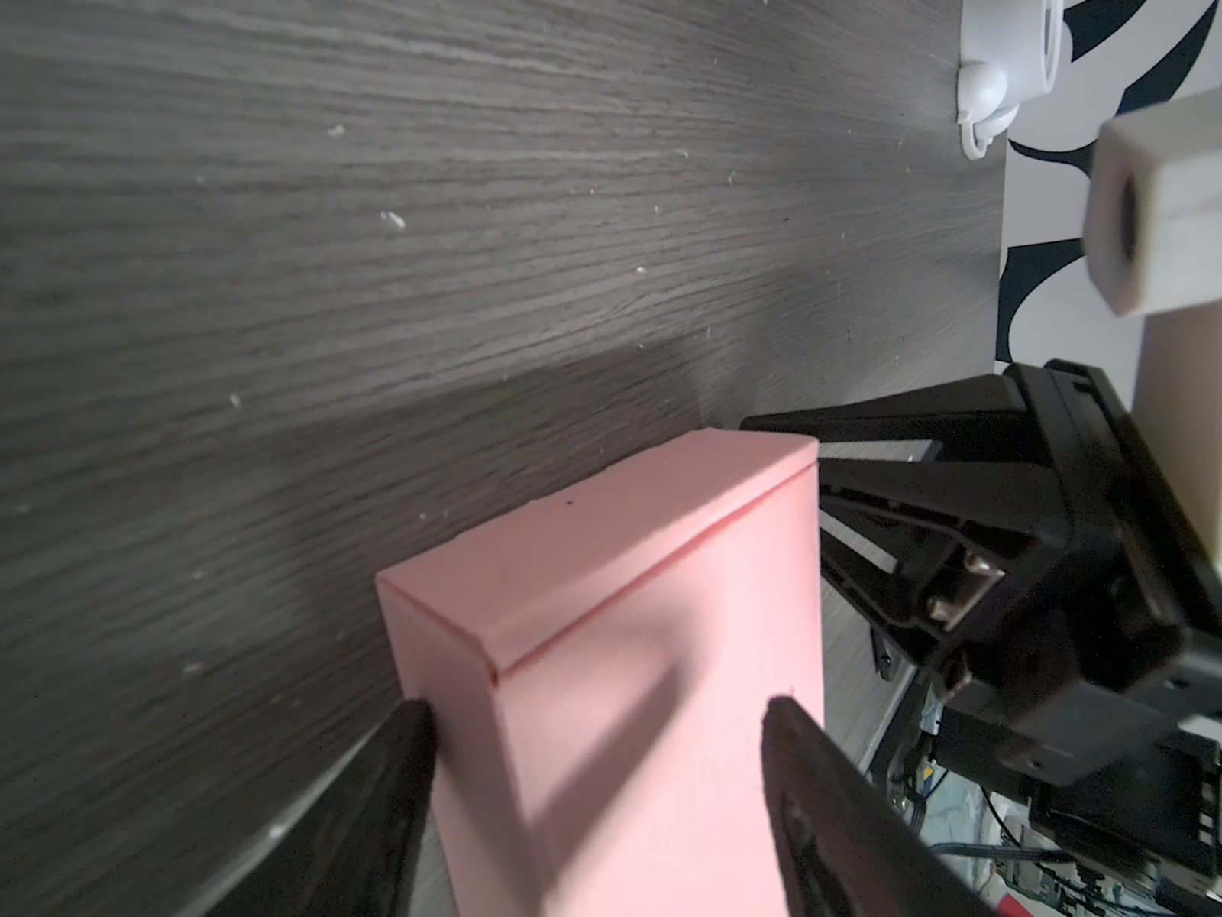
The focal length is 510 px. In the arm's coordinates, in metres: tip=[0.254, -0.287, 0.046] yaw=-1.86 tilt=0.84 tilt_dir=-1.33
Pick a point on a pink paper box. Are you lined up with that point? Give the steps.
Pink paper box: pixel (602, 632)
Going straight down, the gripper lands at: (589, 733)
Offset right in the picture ≈ -0.003 m
Offset up in the picture ≈ 0.021 m
Picture right, in the arm's axes = (cos(yaw), sin(yaw)) = (cos(-1.86), sin(-1.86)) = (-0.285, -0.958)
Picture up, in the arm's axes = (-sin(yaw), cos(yaw)) = (0.958, -0.285)
Move = offset right · picture right + offset up · picture up = -0.003 · (-0.285, -0.958) + 0.021 · (0.958, -0.285) = (0.021, -0.003) m
Goal = tip + move = (0.254, -0.287) + (0.021, -0.003) = (0.275, -0.290) m
Distance to move = √(0.021² + (-0.003)²) = 0.021 m
Lined up (within 0.02 m)? 0.021 ≥ 0.02, so no
